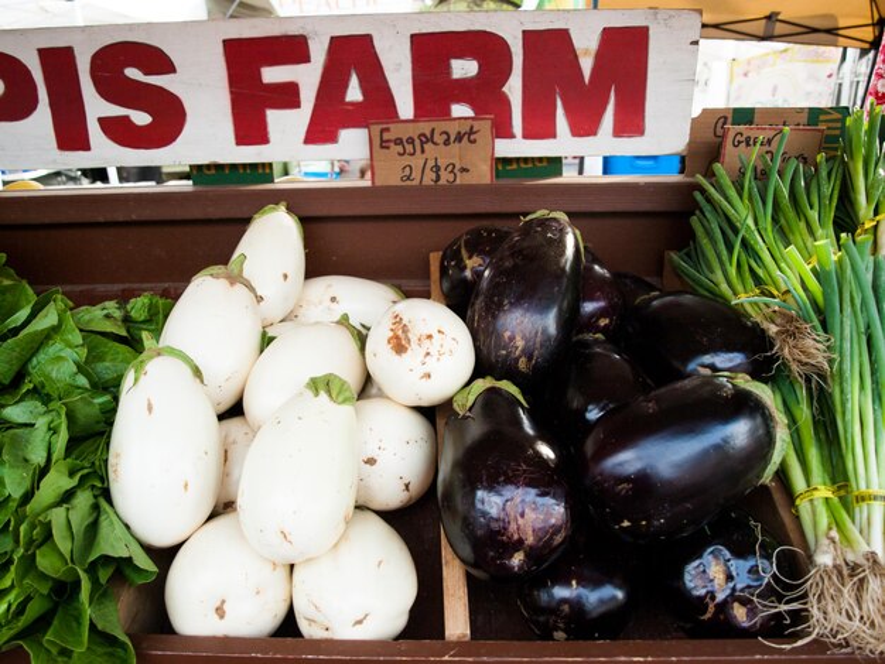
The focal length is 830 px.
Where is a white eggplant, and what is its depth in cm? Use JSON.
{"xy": [164, 449], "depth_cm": 65.4}
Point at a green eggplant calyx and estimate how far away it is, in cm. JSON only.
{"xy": [775, 418], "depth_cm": 64.5}
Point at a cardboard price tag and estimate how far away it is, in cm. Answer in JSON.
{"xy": [433, 151], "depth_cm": 94.0}
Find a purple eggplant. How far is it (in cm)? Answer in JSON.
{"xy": [680, 455], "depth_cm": 61.3}
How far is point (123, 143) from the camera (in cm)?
96.7
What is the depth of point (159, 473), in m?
0.649
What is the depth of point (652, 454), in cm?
61.6
